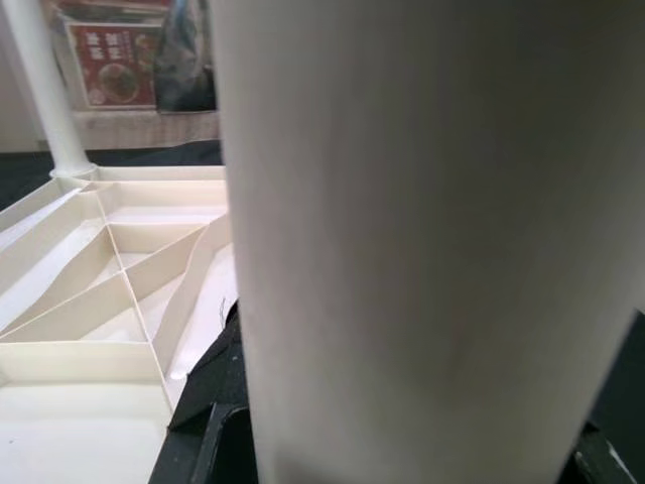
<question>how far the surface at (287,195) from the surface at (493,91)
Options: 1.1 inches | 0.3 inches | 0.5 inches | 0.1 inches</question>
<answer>1.1 inches</answer>
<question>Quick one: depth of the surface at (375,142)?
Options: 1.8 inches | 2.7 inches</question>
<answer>1.8 inches</answer>
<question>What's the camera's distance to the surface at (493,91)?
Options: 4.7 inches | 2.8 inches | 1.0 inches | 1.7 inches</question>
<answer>1.7 inches</answer>
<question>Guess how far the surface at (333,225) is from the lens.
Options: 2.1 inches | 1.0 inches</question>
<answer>2.1 inches</answer>
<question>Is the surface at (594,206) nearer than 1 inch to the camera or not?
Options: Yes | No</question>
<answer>No</answer>
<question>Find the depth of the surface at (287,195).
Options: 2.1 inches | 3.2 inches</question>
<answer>2.1 inches</answer>
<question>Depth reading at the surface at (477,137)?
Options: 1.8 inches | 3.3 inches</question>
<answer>1.8 inches</answer>
